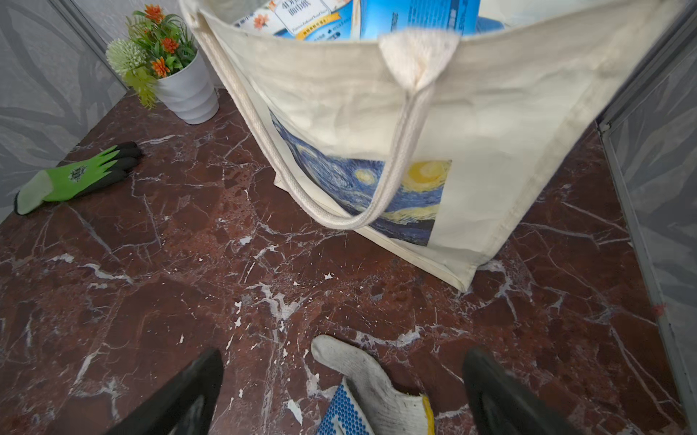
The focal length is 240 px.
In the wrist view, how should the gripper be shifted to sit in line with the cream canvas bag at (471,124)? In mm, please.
right 83, up 68
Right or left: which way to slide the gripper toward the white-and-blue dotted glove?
right
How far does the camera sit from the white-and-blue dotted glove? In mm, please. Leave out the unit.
288
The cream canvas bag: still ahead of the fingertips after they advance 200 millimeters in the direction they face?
no
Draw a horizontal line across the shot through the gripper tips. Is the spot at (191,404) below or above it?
below
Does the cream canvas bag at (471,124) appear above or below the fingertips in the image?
above
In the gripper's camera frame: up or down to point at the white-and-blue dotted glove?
down
